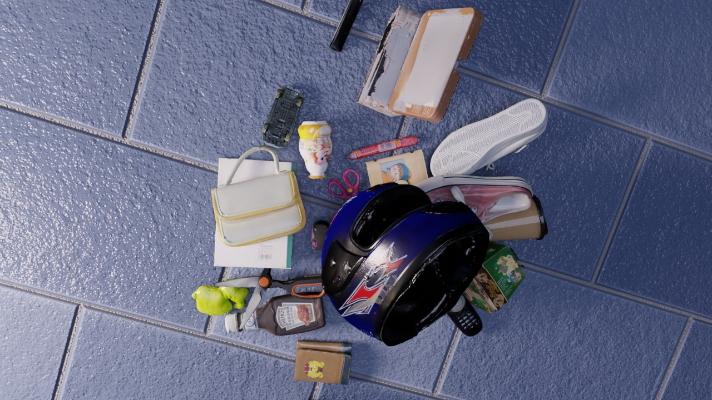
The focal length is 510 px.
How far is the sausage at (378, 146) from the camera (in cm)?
100.4
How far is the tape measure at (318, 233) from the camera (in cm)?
99.9
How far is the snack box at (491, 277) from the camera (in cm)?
102.4
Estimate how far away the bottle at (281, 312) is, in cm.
102.2
